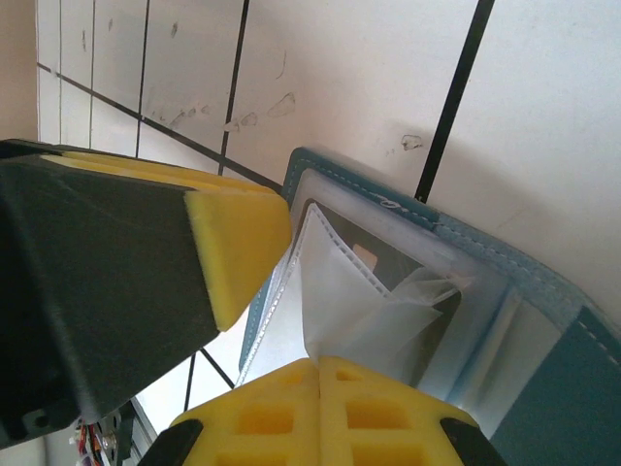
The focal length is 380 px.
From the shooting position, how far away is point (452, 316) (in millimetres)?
97

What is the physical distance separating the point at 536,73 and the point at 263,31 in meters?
0.102

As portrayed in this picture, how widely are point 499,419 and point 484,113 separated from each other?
73mm

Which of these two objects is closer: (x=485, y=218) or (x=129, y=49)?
(x=485, y=218)

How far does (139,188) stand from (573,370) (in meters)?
0.096

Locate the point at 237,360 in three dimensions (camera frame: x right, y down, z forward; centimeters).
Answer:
(-3.4, 5.8, 17.8)

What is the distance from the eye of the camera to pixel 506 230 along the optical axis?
89 mm

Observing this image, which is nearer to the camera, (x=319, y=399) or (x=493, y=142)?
(x=319, y=399)

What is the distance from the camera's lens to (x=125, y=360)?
80 millimetres

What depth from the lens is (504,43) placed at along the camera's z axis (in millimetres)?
86

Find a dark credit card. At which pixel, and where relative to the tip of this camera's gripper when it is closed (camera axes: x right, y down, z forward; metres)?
[383, 264], offset (0.019, -0.026, 0.018)

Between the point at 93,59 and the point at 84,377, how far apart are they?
0.296 m

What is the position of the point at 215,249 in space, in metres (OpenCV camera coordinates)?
(-0.021, 0.003, 0.084)

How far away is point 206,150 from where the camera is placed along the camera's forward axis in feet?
0.598

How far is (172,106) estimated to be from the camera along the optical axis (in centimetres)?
20.4

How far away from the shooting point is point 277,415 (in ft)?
0.231

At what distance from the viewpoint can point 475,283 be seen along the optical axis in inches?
3.64

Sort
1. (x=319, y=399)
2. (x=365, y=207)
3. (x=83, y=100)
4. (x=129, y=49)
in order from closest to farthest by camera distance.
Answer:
(x=319, y=399) < (x=365, y=207) < (x=129, y=49) < (x=83, y=100)
